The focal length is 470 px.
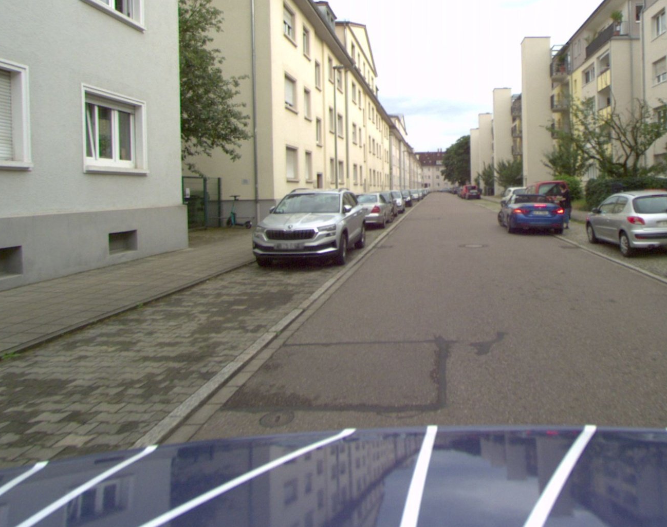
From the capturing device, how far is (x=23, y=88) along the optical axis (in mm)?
8059

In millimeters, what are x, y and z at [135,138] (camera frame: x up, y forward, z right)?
(2718, 10846, -4080)

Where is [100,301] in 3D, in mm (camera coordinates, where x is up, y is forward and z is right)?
(-479, 7948, -3275)

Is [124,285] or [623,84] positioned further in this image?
[623,84]

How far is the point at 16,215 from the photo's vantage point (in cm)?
821

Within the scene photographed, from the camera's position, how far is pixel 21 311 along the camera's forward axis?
749 centimetres

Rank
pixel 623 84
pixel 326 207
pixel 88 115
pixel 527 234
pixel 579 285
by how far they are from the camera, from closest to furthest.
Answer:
pixel 579 285, pixel 88 115, pixel 326 207, pixel 527 234, pixel 623 84

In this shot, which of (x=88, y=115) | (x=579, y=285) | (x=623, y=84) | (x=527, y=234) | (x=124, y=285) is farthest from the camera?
(x=623, y=84)

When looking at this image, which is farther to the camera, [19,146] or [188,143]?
[188,143]

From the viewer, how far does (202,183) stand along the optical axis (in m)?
19.3

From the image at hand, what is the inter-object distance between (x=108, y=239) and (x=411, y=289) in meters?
5.92

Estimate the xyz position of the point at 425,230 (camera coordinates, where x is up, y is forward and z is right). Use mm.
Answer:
(1259, 17888, 3664)

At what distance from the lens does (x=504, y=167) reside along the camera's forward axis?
57.2m

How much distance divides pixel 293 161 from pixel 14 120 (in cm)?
1402

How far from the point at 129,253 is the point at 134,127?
269 cm

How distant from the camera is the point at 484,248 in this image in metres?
12.5

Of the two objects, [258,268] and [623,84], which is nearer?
[258,268]

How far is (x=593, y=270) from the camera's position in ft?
29.1

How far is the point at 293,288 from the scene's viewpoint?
8618 mm

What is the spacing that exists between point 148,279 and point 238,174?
10120 millimetres

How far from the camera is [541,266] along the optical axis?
9.45 m

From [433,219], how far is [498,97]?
50.1 m

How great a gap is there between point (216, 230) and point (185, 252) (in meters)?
6.47
